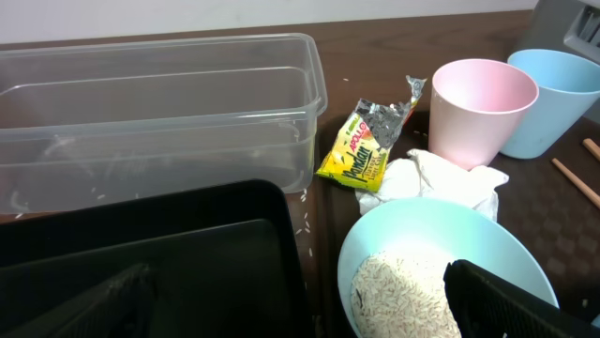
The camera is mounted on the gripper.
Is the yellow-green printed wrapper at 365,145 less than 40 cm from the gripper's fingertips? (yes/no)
Yes
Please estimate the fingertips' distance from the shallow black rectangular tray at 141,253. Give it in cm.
Roughly 19.6 cm
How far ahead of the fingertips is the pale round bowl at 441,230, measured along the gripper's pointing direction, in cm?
Roughly 10.3 cm
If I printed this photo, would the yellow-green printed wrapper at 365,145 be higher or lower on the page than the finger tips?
Higher
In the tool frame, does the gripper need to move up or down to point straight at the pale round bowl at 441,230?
Down
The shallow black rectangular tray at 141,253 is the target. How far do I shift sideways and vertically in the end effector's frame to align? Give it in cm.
Left by 12.8 cm / down by 9.4 cm
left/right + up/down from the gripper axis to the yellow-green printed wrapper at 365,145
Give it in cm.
Right by 6.1 cm / down by 3.8 cm
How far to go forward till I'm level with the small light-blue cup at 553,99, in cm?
Roughly 17.3 cm
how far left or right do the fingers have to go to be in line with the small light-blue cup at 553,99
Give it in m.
Right by 0.203 m
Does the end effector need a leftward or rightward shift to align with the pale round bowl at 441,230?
Right
